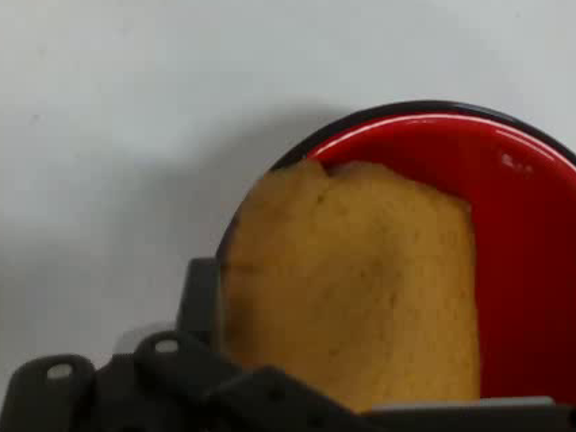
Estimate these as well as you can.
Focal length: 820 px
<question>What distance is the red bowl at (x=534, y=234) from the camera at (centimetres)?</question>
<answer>27 centimetres.</answer>
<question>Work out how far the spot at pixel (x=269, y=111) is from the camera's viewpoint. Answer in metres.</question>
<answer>0.31 metres.</answer>
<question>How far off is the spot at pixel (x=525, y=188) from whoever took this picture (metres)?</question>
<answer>0.27 metres.</answer>
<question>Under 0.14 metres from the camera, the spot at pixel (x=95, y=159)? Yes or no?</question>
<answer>No.</answer>
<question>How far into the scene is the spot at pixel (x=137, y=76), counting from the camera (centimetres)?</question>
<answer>30 centimetres.</answer>
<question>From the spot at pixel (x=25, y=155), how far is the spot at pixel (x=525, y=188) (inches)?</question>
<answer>7 inches.</answer>
